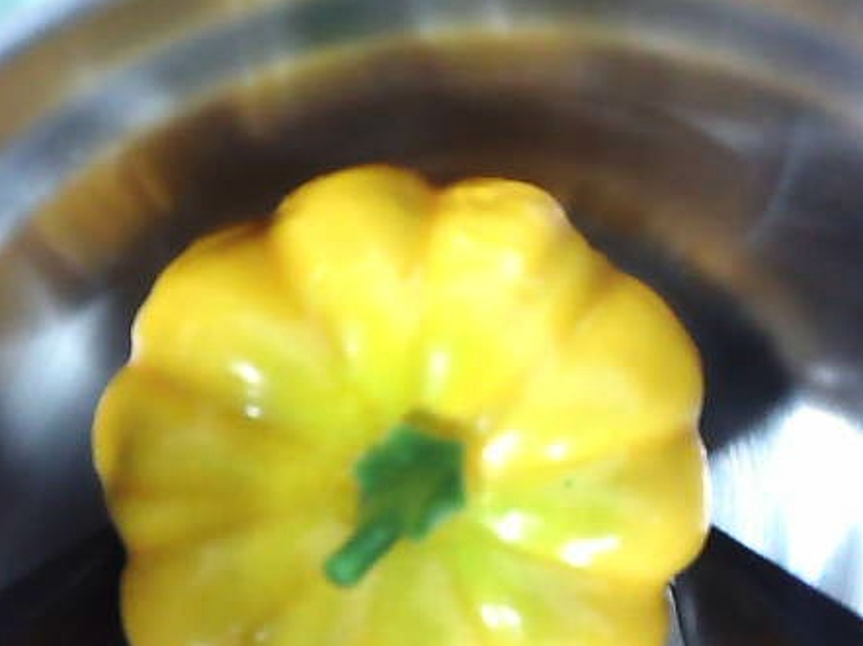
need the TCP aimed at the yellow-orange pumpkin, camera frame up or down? Up.
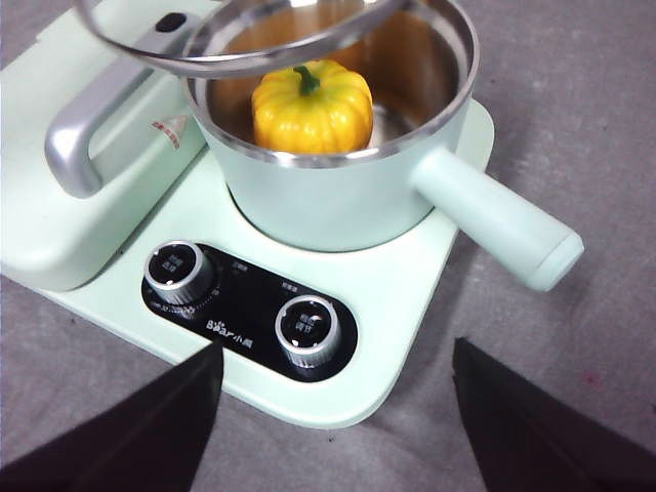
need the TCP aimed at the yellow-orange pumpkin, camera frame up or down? Up.
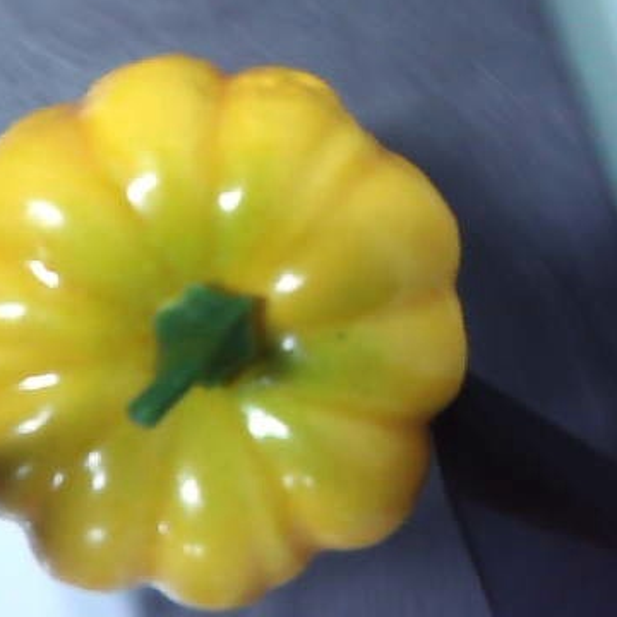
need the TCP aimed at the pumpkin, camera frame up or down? Up.
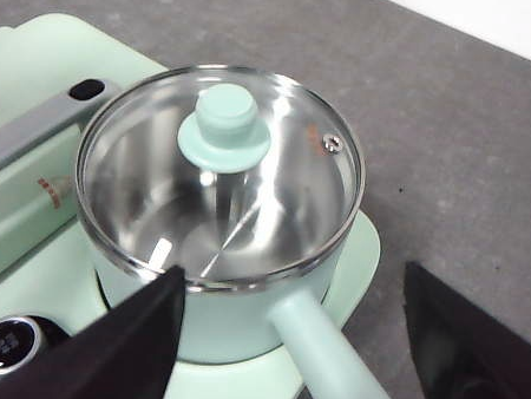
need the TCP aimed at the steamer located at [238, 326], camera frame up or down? Down.
